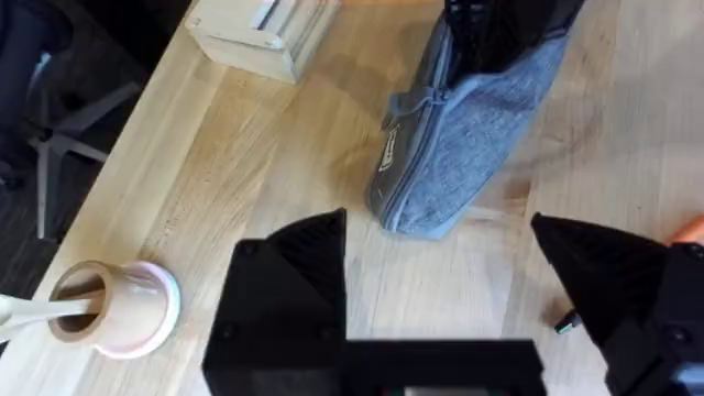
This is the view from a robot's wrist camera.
Q1. I want to know how far the light wooden block at (259, 26) is from the spot at pixel (395, 213). Reply in plain English.
A1. Somewhere around 22.6 cm.

Q2. I want to know how far the wooden spoon at (26, 311) is from the bag at (468, 121). Reply in plain English.
A2. Somewhere around 32.9 cm.

Q3. I want to know how far the spot at pixel (348, 187) is from the spot at pixel (70, 283). Reply in plain English.
A3. Somewhere around 23.0 cm.

Q4. I want to know how far the spot at pixel (50, 147) is from the spot at pixel (356, 166). Reply in plain English.
A4. Somewhere around 151.5 cm.

Q5. I want to know how far the spot at pixel (594, 186) is from the spot at pixel (42, 26). Reply in plain English.
A5. Somewhere around 131.7 cm.

